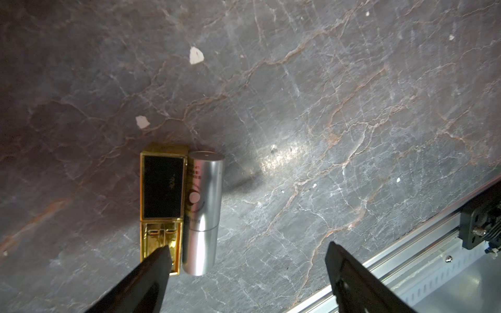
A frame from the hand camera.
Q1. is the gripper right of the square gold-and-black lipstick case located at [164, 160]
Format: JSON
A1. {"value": true}

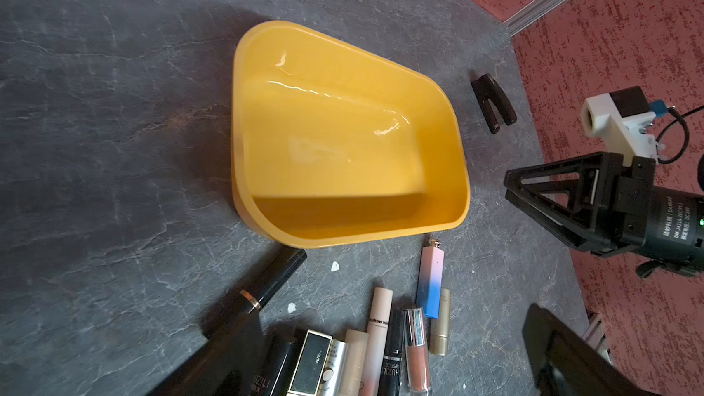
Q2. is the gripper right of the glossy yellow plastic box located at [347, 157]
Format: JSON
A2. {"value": true}

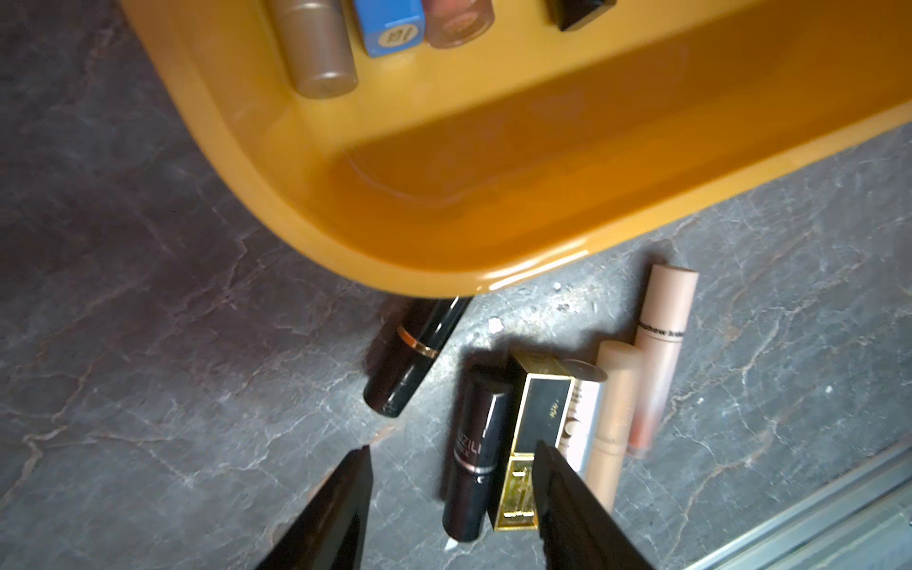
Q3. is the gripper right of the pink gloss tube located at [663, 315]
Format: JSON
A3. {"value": false}

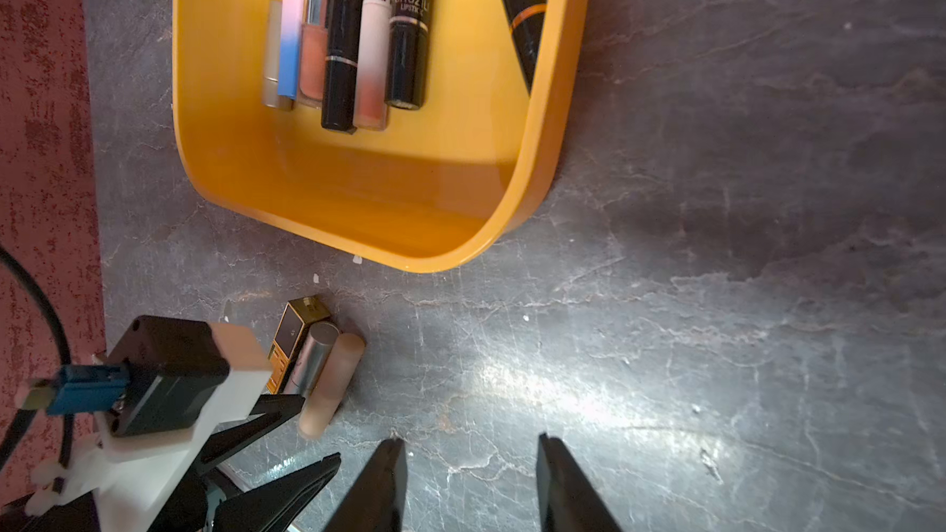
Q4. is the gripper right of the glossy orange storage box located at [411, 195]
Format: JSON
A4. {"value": true}

